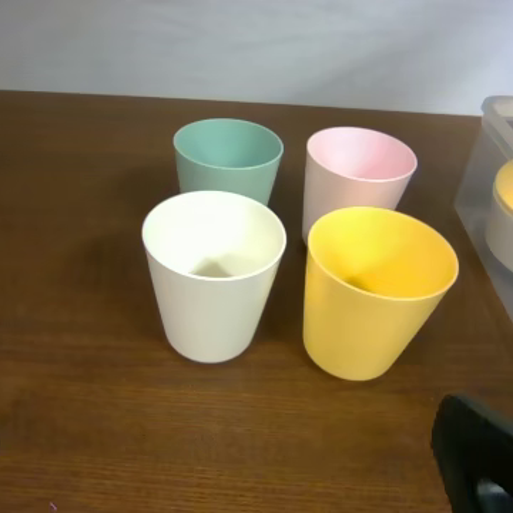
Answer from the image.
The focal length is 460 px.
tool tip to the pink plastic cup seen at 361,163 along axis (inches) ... 11.3
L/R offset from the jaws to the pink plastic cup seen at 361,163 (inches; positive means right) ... +4.4
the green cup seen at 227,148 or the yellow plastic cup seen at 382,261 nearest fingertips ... yellow plastic cup
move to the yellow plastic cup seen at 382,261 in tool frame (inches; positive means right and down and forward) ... [+4.0, +2.2, +7.3]
